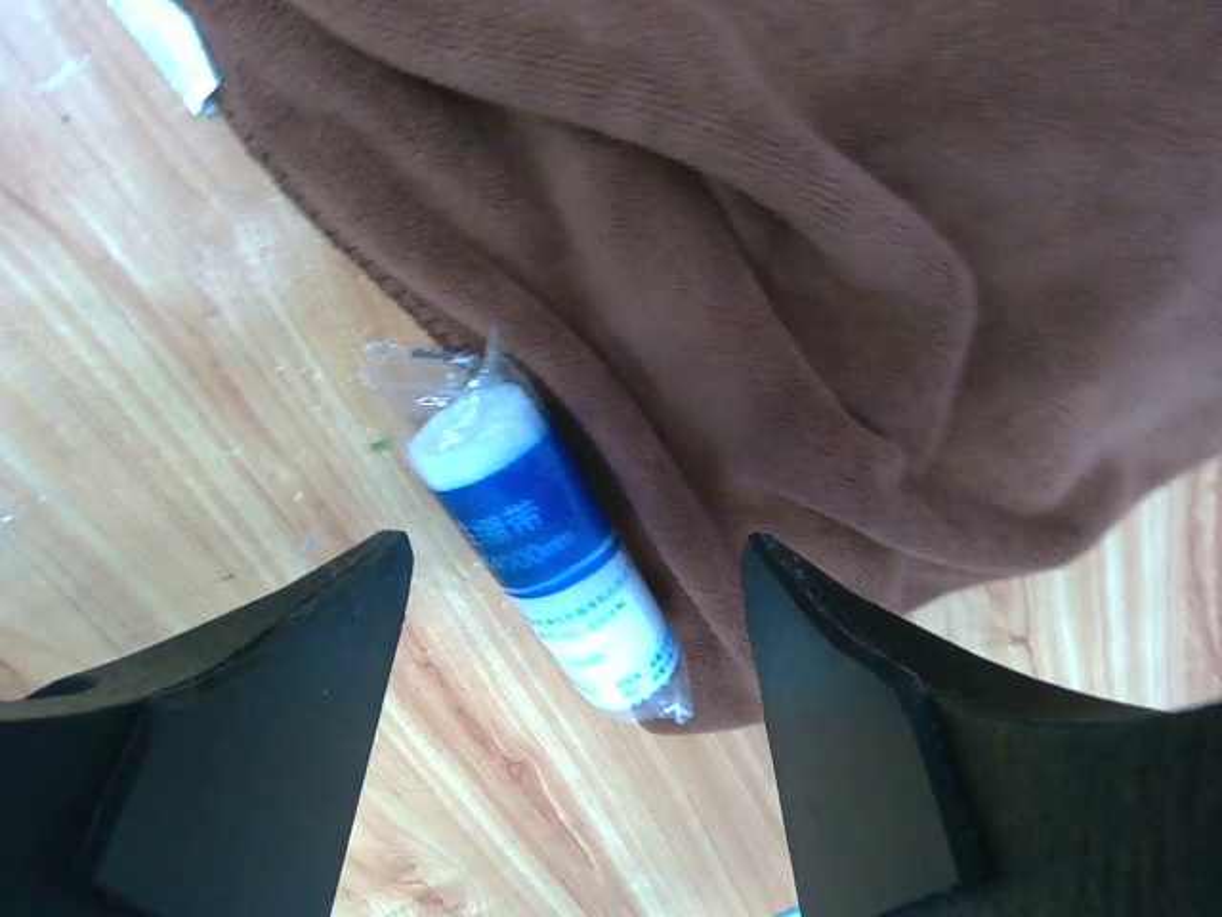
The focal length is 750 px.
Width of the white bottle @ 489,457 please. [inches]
1.1in
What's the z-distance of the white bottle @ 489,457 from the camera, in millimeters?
151mm
